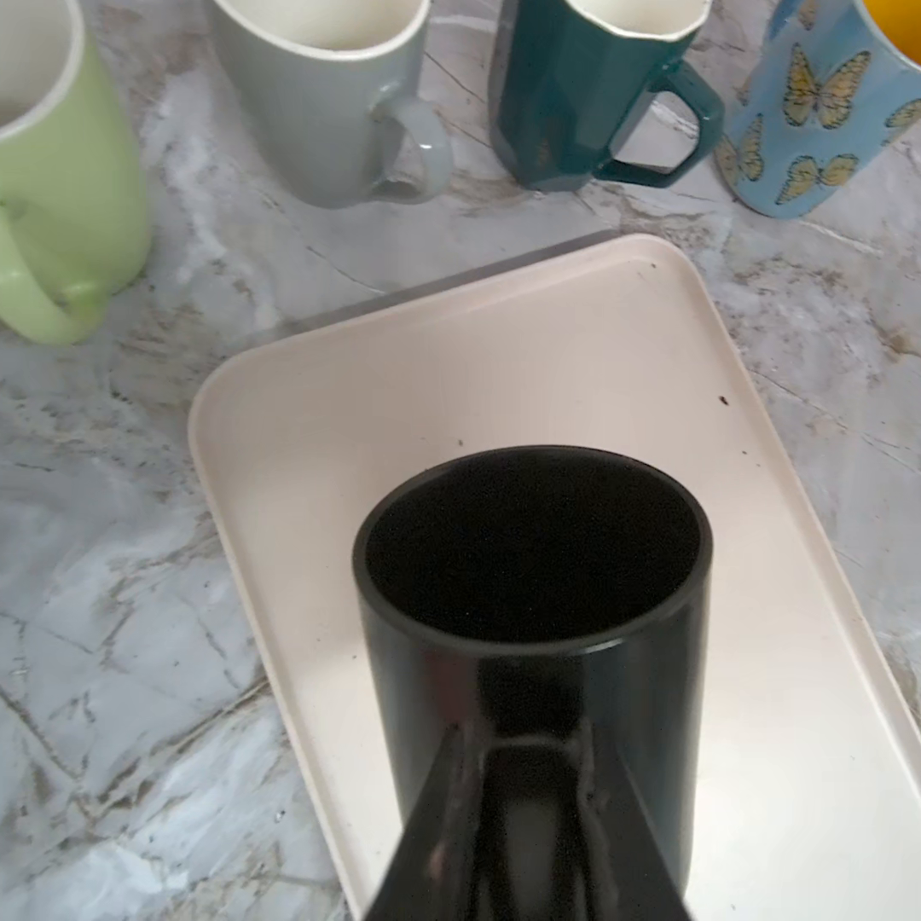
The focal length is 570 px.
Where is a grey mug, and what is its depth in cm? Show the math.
Pixel: (304, 118)
Edge pixels: (219, 57), (426, 37)
Size in the image = √((426 - 219)² + (57 - 37)²) = 208 px
Real size ≈ 7.4 cm
Distance = focal length × real size / size in the image = 570 × 7.4 / 208 = 20.3 cm
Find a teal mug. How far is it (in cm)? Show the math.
Pixel: (552, 101)
Edge pixels: (495, 44), (691, 44)
Size in the image = 691 - 495 = 196 px
Real size ≈ 8.5 cm
Distance = focal length × real size / size in the image = 570 × 8.5 / 196 = 24.7 cm
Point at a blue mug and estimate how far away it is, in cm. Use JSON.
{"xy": [809, 101], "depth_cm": 30.1}
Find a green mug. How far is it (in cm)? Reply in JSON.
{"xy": [85, 165], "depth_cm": 18.4}
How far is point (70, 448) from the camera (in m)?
0.230
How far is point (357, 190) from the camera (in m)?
0.272
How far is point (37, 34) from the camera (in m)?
0.185
